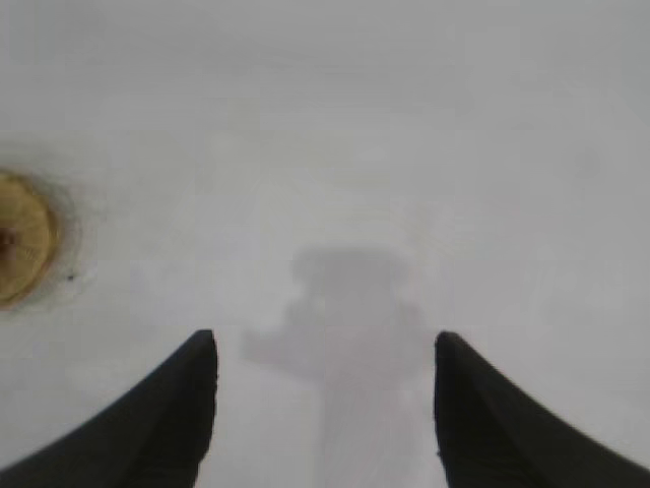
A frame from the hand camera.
The point at x=344, y=275 lies at roughly 43cm from the camera.
The camera sees the basket at x=23, y=249 at a depth of 43cm.
Measured from the camera, the point at x=80, y=163 is 44cm away.
The camera sees the point at x=588, y=337 at a depth of 42cm.
